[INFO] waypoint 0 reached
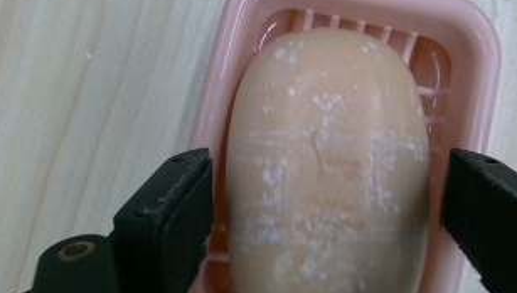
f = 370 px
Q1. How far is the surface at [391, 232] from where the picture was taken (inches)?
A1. About 3.2in.

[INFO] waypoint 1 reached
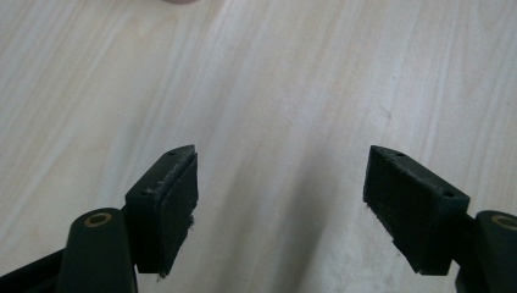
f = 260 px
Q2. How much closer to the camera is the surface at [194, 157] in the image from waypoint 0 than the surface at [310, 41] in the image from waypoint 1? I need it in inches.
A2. 2.2in.

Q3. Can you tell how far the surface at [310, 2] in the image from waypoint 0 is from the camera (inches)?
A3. About 4.8in.

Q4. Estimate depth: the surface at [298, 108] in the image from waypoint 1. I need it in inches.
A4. About 5.5in.

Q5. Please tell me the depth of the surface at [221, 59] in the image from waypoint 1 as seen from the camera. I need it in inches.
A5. About 5.7in.

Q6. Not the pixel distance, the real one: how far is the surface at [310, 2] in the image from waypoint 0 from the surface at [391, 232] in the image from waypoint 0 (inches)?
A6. About 3.1in.

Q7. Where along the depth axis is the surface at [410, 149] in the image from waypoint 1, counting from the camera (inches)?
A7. About 5.3in.

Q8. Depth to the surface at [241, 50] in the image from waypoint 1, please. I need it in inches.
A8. About 5.7in.

